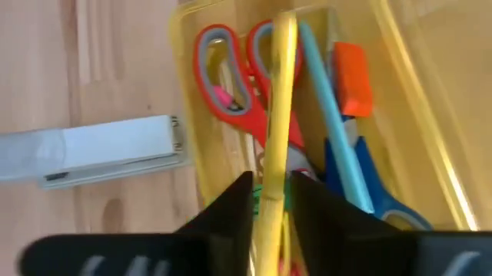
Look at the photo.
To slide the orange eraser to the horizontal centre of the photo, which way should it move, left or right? left
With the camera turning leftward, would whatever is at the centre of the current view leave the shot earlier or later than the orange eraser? later
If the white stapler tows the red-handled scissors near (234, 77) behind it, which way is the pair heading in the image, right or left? left
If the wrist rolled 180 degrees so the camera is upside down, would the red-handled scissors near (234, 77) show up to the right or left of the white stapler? left
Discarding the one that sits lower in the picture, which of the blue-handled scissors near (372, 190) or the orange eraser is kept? the orange eraser
